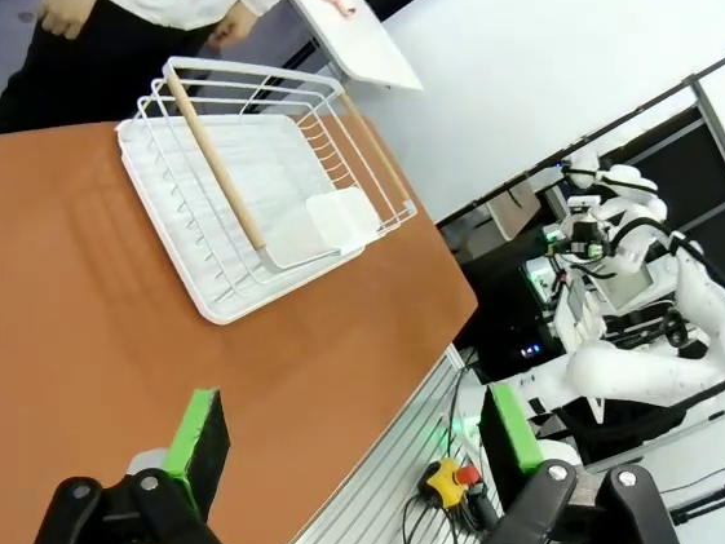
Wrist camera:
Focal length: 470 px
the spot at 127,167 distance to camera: 549 millimetres
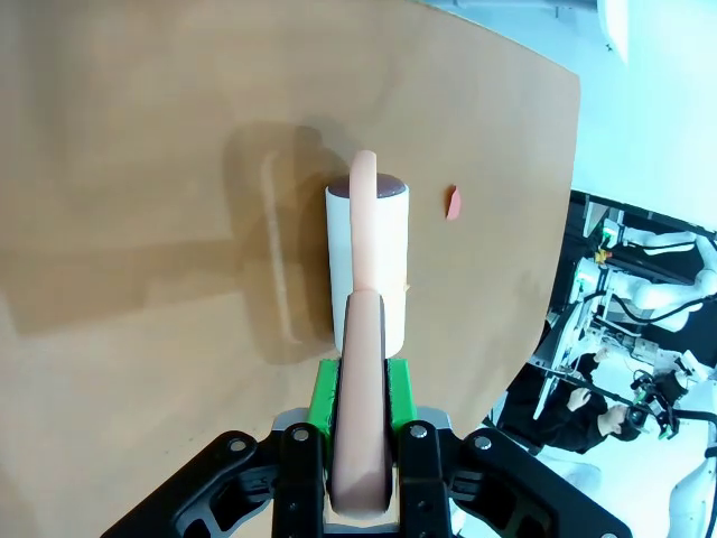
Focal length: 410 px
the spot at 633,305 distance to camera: 1493 millimetres
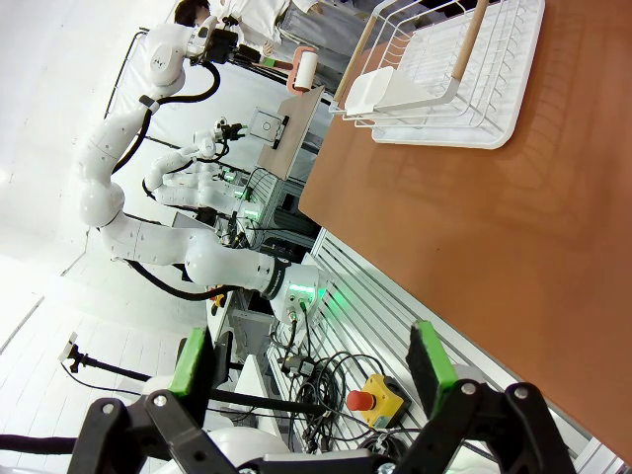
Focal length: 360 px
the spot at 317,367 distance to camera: 883 millimetres
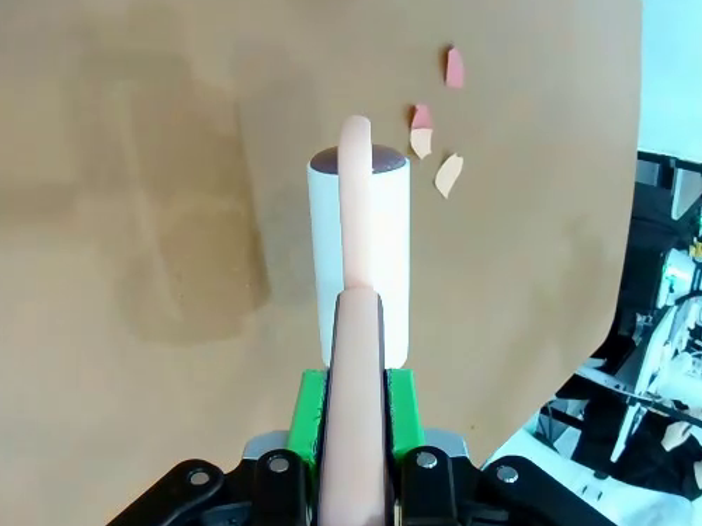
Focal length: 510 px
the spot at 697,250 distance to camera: 1776 millimetres
